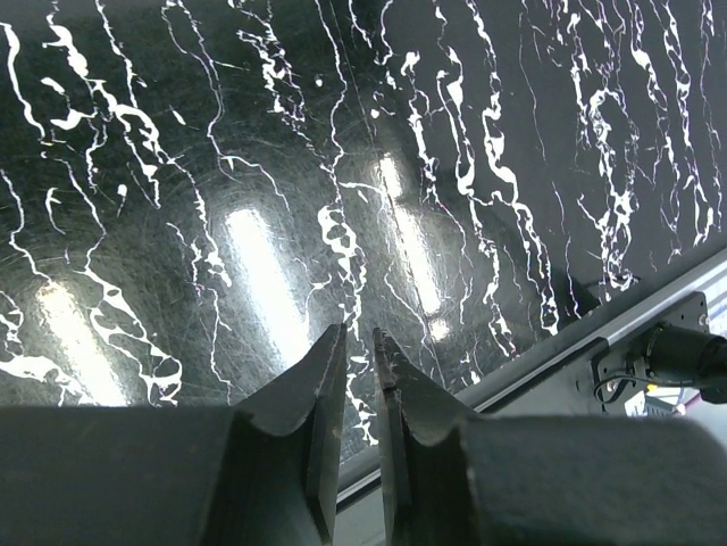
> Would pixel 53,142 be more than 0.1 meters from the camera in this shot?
Yes
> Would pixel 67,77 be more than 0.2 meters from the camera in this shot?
Yes
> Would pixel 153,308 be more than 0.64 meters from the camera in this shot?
No
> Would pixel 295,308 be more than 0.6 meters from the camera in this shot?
No
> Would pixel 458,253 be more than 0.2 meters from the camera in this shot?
Yes
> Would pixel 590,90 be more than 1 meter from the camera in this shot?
No
